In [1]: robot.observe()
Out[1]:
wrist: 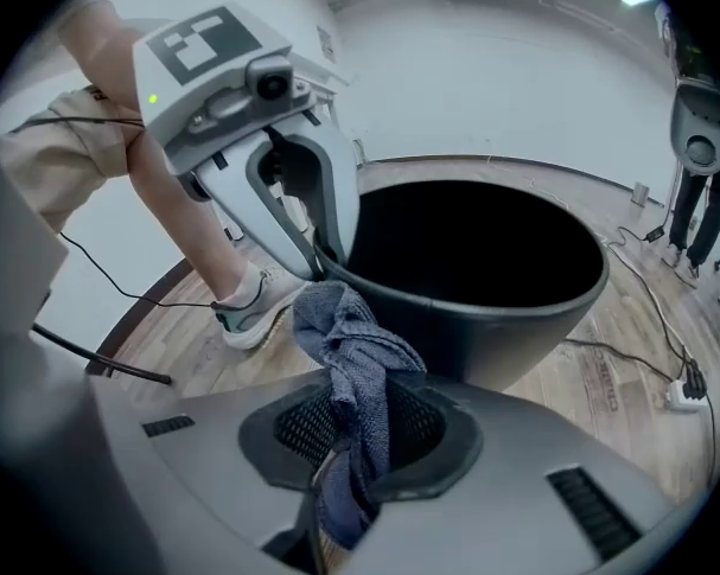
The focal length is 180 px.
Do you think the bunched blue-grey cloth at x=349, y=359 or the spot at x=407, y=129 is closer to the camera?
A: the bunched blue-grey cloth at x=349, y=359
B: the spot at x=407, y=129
A

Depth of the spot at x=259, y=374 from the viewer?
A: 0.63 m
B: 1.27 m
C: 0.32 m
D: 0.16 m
C

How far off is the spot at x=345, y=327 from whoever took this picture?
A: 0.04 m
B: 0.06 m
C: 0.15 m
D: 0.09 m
D

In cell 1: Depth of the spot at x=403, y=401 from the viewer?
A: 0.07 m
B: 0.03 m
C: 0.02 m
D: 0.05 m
A

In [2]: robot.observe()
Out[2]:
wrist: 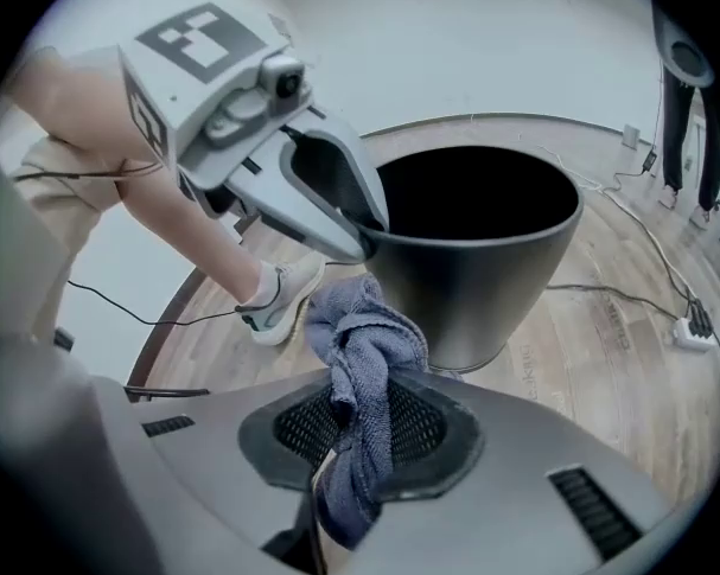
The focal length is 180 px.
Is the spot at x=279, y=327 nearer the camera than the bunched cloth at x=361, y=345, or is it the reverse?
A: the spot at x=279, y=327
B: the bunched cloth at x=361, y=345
B

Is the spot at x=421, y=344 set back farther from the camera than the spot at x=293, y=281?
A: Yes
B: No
B

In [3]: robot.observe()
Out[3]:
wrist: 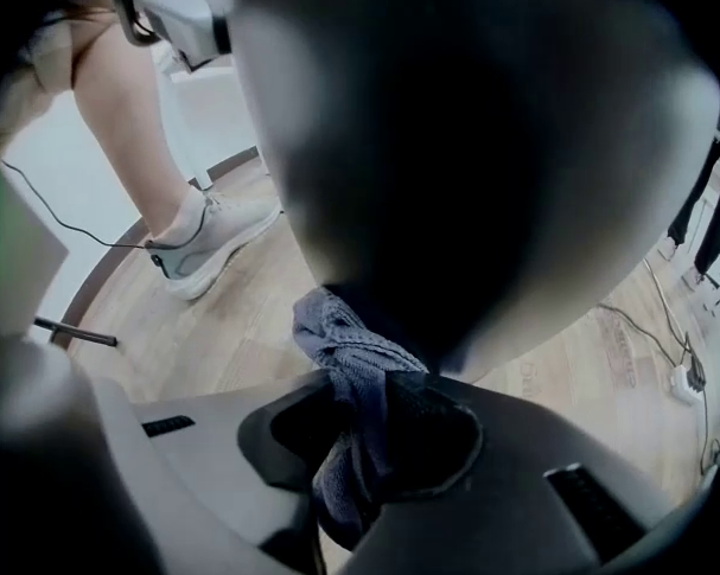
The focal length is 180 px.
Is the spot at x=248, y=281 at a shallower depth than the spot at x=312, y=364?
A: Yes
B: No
B

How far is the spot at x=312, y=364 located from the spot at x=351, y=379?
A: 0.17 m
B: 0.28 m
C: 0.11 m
C

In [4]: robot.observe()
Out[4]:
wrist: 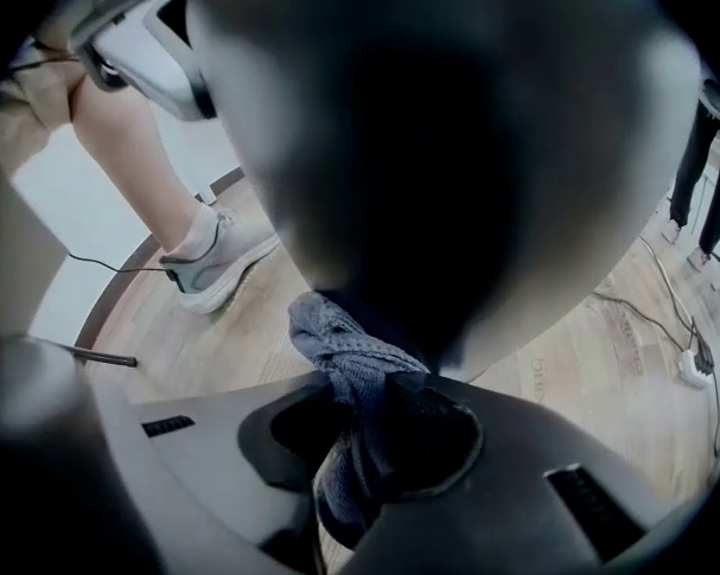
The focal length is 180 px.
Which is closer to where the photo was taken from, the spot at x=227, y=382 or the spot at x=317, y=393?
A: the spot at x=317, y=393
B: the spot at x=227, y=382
A

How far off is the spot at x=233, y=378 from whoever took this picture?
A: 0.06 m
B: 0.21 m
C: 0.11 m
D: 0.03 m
B

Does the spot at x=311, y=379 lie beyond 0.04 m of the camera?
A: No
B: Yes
B

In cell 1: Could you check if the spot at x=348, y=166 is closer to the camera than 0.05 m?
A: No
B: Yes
A

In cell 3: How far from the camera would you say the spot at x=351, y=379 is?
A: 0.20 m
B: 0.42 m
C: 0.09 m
C

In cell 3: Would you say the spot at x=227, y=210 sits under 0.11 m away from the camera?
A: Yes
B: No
B

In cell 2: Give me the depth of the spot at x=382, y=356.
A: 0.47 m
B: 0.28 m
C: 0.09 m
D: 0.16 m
C

